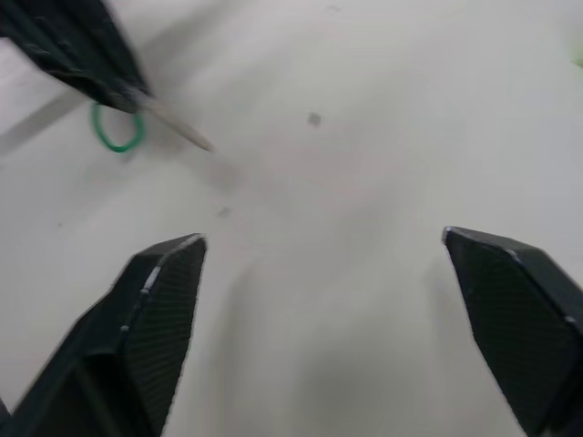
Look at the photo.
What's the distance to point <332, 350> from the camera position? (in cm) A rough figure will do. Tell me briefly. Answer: The z-distance from the camera to point <332, 350> is 12 cm.
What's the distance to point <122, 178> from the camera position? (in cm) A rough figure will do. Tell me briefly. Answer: The z-distance from the camera to point <122, 178> is 16 cm.
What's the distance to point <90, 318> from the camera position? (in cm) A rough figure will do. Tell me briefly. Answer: The z-distance from the camera to point <90, 318> is 6 cm.
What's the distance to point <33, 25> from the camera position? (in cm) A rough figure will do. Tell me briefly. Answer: The z-distance from the camera to point <33, 25> is 12 cm.
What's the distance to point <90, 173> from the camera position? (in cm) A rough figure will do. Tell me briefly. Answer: The z-distance from the camera to point <90, 173> is 16 cm.
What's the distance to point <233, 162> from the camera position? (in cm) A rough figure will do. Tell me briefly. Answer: The z-distance from the camera to point <233, 162> is 16 cm.
